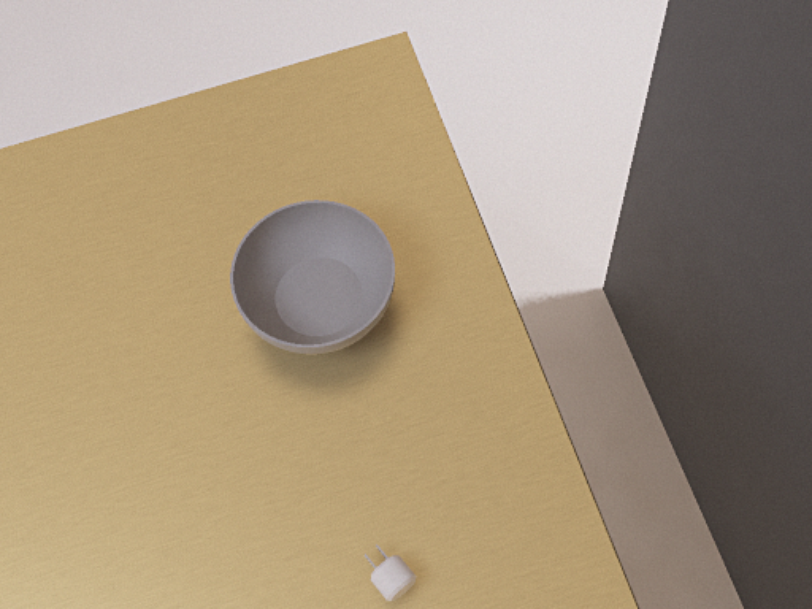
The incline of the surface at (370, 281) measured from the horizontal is 37 deg.
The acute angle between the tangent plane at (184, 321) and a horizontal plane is 0 deg.
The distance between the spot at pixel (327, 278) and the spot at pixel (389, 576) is 30 cm.
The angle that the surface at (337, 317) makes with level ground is 0 deg.
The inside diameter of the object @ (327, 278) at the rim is 15 cm.
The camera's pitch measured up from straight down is 26 deg.
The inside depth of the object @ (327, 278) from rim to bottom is 5 cm.
